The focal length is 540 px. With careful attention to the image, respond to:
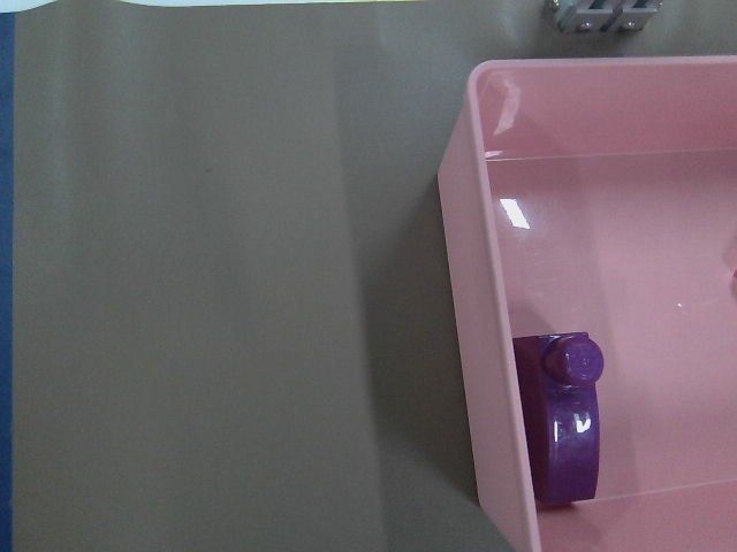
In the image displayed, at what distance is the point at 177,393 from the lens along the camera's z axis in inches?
12.24

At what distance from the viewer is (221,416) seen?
311 millimetres

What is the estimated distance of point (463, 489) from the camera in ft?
1.046

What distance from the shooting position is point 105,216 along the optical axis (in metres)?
0.324

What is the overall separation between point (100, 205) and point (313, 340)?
0.504 feet

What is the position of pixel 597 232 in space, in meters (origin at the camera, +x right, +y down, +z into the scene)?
(0.151, -0.031, 0.356)

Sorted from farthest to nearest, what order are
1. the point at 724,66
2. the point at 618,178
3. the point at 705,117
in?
the point at 618,178 → the point at 705,117 → the point at 724,66

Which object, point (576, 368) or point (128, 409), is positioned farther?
point (128, 409)

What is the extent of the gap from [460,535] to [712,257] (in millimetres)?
249

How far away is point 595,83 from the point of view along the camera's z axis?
0.916 ft

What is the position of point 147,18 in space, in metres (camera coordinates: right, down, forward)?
(-0.145, -0.171, 0.351)

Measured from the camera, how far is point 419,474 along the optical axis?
0.318 m

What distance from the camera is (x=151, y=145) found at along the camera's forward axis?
1.100 ft

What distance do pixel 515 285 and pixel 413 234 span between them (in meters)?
0.073

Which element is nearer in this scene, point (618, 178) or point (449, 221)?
point (449, 221)

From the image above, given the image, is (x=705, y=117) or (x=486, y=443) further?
(x=705, y=117)

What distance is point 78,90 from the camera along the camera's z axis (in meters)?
0.336

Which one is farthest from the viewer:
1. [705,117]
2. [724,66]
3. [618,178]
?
[618,178]

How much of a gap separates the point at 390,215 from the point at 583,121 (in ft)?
0.420

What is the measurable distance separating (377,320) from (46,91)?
0.252 metres

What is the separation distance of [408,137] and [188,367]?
20.1 centimetres

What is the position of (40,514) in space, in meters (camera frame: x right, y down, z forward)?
(-0.180, 0.129, 0.292)

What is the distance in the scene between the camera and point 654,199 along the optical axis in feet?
1.198
